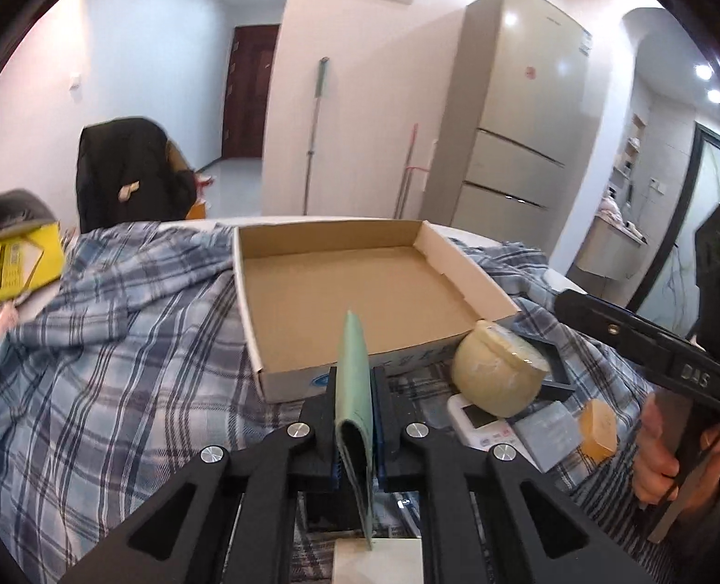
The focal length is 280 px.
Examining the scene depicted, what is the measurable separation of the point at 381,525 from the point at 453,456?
0.10m

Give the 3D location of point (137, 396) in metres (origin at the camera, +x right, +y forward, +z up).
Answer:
(-0.158, 0.146, -0.073)

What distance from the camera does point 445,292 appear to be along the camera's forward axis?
314 mm

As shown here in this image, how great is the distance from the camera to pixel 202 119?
2.60 meters

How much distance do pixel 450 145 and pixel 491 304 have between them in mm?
1240

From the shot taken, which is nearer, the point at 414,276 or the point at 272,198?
the point at 414,276

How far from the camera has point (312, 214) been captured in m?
1.58

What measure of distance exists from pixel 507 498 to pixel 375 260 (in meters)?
0.30

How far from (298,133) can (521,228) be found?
1.24 metres

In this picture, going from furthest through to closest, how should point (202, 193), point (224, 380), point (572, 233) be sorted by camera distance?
1. point (202, 193)
2. point (572, 233)
3. point (224, 380)

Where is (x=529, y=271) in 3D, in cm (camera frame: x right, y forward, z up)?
(25.3, 36.9, 3.3)

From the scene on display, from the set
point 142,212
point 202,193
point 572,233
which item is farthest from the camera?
point 202,193

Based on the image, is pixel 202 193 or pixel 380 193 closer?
pixel 380 193

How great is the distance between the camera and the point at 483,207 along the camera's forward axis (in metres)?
1.15

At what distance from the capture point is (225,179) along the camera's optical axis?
111.81 inches

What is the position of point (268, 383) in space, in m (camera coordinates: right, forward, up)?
(-0.053, 0.151, -0.052)

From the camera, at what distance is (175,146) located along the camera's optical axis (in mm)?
974

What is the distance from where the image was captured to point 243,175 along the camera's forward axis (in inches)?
120.31

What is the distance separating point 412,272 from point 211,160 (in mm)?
4011

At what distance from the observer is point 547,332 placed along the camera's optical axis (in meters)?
0.29

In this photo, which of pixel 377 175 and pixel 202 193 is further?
pixel 202 193

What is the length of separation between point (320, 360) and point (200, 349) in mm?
94

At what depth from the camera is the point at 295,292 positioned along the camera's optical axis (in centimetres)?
26.4
